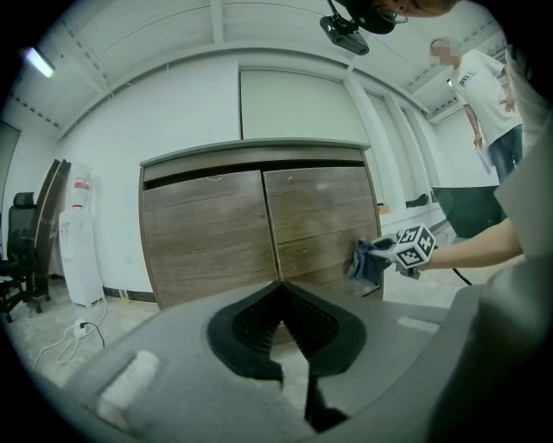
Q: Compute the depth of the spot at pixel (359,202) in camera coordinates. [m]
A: 0.381 m
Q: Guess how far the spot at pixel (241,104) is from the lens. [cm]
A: 109.3 cm
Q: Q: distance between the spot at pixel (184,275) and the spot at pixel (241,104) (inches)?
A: 62.1 in
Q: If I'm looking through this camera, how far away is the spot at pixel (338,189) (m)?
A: 0.371 m
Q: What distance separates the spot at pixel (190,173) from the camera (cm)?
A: 31.0 cm
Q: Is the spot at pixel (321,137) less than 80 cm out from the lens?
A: no
